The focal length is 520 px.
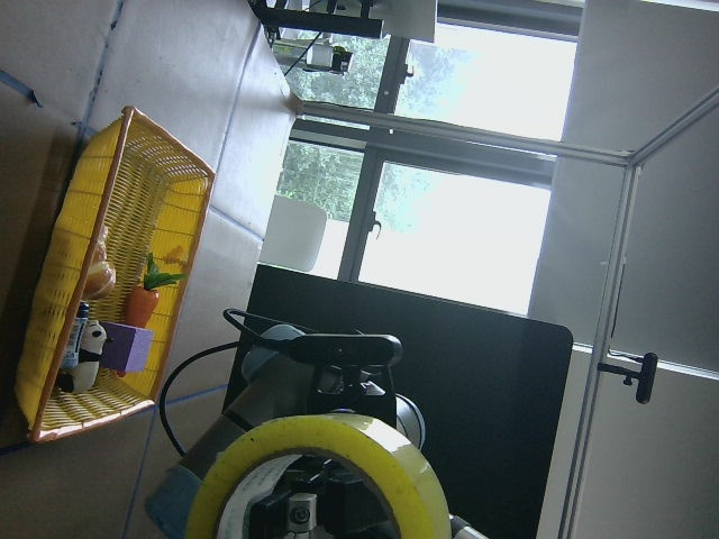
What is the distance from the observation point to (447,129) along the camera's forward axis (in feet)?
4.61

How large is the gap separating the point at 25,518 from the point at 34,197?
1.367ft

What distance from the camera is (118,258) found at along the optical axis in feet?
2.53

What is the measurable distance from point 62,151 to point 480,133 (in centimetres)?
104.4

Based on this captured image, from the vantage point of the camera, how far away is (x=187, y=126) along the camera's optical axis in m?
0.93

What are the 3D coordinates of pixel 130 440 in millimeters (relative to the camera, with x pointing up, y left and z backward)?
(-298, 406, -926)

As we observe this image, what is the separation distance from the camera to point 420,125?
1420 mm

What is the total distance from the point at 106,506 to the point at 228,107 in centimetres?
79.1

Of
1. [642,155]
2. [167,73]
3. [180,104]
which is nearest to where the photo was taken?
[167,73]

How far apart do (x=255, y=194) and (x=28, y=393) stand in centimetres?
86.9

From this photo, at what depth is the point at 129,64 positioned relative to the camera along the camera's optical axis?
730mm

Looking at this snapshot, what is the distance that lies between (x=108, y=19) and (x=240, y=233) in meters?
0.69

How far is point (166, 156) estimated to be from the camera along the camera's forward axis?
31.72 inches

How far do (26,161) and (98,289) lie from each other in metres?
0.17

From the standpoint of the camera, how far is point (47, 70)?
0.58 metres

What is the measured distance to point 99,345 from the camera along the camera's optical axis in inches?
27.59

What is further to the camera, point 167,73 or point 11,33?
point 167,73

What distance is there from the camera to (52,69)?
58.8cm

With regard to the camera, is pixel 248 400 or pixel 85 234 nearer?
pixel 248 400

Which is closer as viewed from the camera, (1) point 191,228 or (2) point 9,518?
(2) point 9,518

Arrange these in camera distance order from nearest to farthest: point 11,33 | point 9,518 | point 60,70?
point 11,33, point 60,70, point 9,518

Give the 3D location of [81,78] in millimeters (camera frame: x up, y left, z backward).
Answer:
(239, 342, -639)

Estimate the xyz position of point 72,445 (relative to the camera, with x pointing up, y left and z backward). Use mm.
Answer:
(-250, 417, -755)
